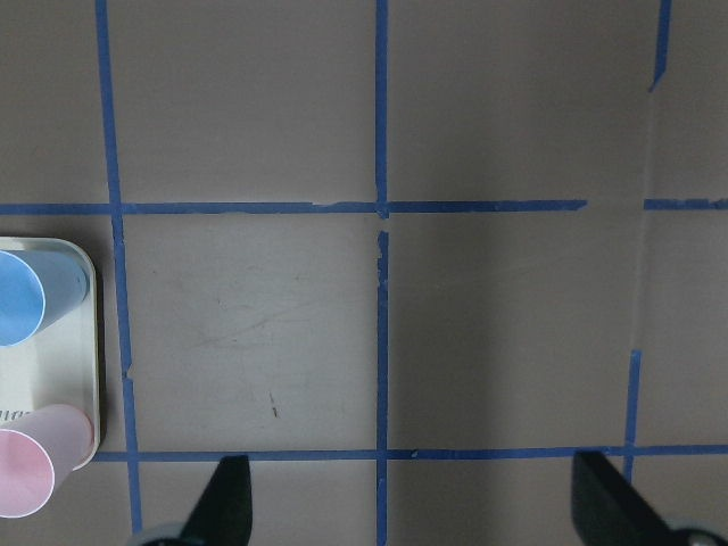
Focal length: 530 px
| the spot at <138, 104> to the spot at <7, 116> dist (centimetres) | 11.8 |
| the spot at <703, 57> to the spot at <245, 174> dist (centimetres) | 41.9 |
| the spot at <496, 355>–the spot at <256, 127> distance (centimetres) | 30.5 |
| depth reading for the spot at <703, 57> (centimetres) | 46.3 |
| camera range to the spot at <139, 160> (centimetres) | 47.2 |
| range to the spot at <245, 174> (centimetres) | 47.5 |
